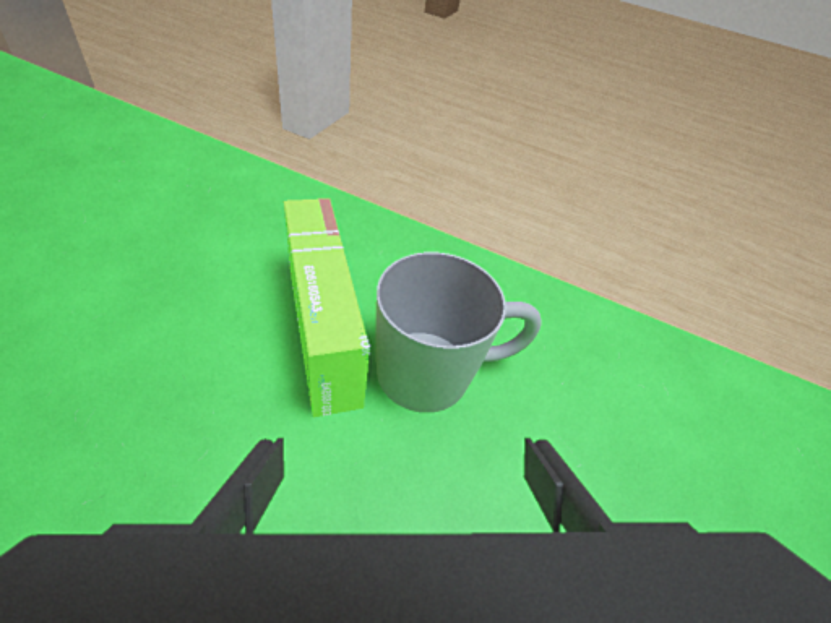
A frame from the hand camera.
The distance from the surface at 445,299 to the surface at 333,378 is 3.7 inches.
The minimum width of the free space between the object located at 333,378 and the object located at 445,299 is 0.3 inches.
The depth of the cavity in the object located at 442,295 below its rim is 2.8 inches.
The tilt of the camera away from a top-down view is 42°.
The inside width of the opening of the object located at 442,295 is 2.7 inches.
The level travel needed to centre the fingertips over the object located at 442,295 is 5.0 inches.
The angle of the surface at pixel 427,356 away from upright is 2°.
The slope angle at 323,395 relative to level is 90°.
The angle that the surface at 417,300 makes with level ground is 86°.
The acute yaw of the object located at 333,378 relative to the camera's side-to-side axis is 74°.
